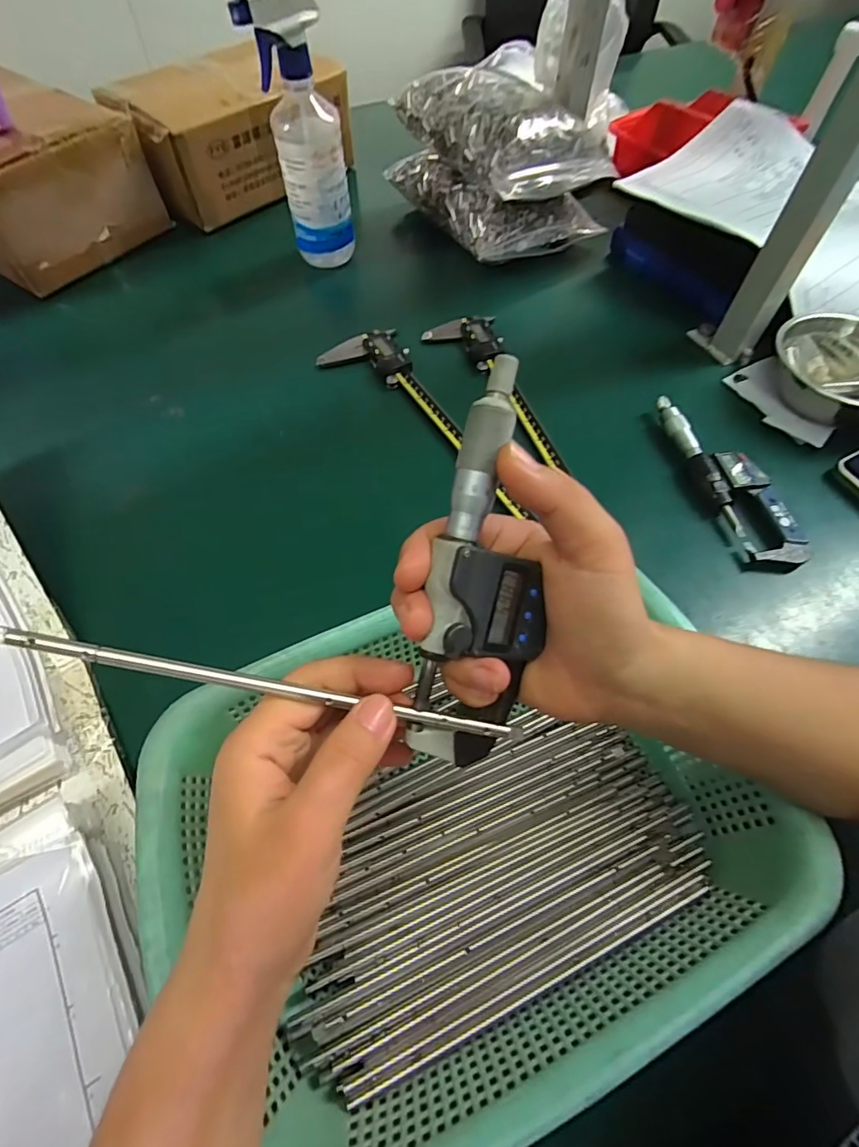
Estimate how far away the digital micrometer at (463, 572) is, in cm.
19.3
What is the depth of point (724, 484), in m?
0.407
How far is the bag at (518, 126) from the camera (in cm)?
57.1
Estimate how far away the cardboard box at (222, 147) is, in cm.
65.9
